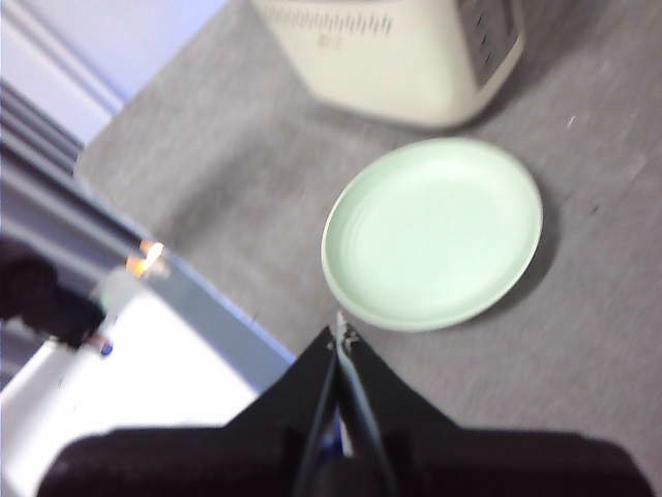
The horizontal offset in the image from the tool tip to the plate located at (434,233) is 9.0 centimeters right.
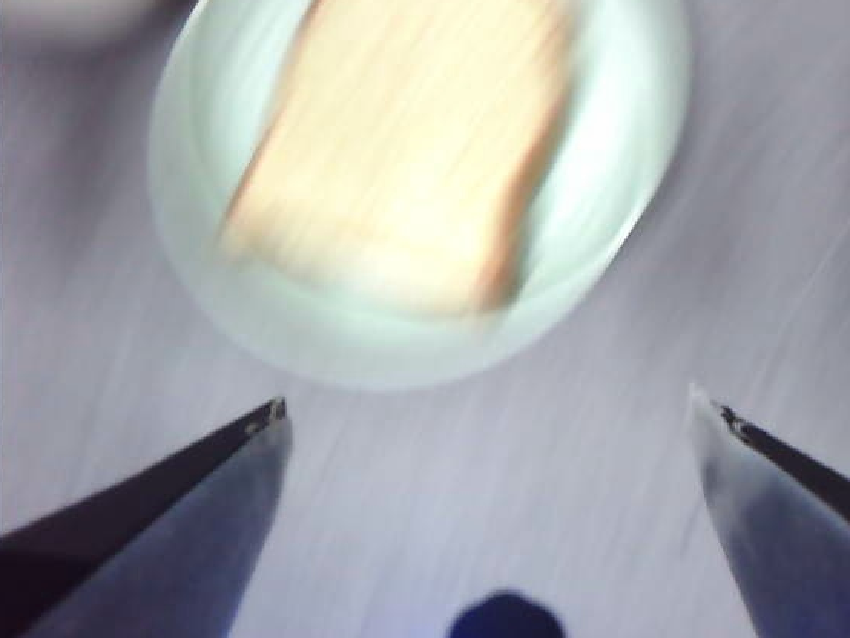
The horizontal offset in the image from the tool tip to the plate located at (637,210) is 4.8 centimeters right.
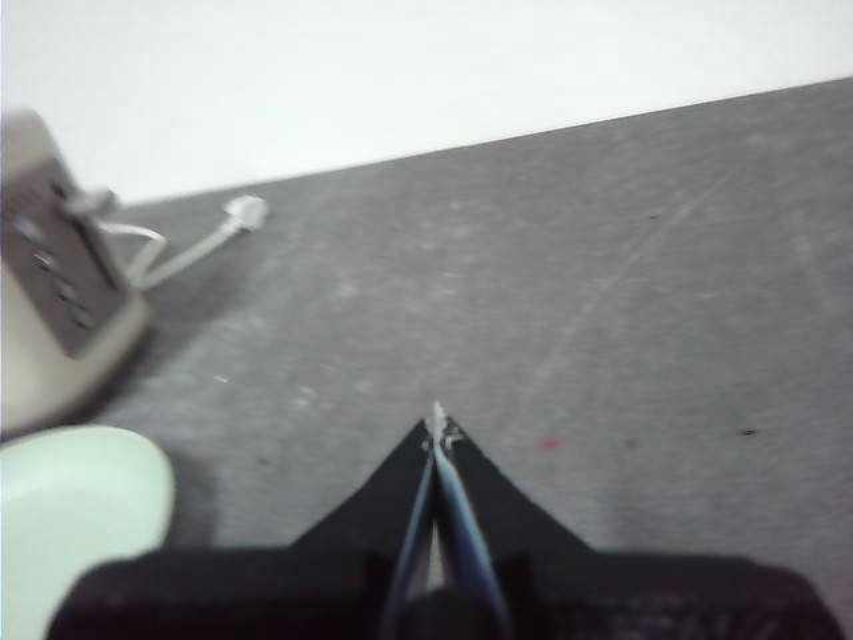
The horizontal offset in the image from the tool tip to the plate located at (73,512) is 19.2 centimeters left.
